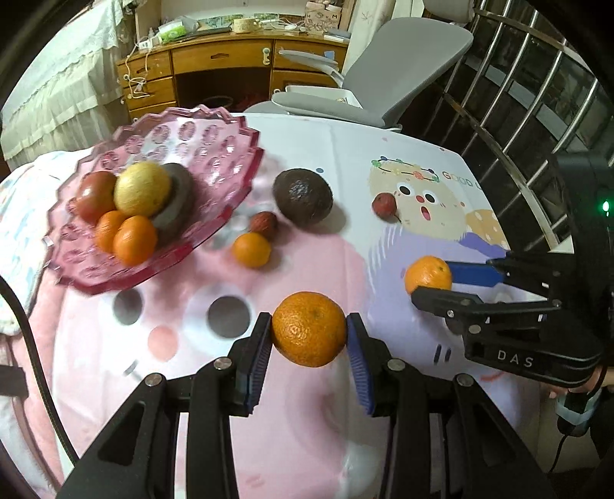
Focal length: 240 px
### Pixel x=186, y=252 from pixel x=225, y=78, distance in inches? Just the number.
60.9

### Find the depth of pixel x=301, y=382. In inches, please. Just the number.
7.2

### Next: depth of pixel x=360, y=194 minus depth of pixel x=269, y=372. In inches, please. Just the number.
4.5

### Say the depth of pixel x=438, y=223. In inches, please. Just the number.
11.7

### how far away is pixel x=225, y=78 from the camera in this shot
In inches, please. Just the number.
43.5

### Which is closer to the camera if you compare pixel x=401, y=280 and pixel x=186, y=252?
pixel x=186, y=252

### Can you estimate how far pixel x=438, y=223 is from pixel x=360, y=194 in inches? Just the number.
4.8

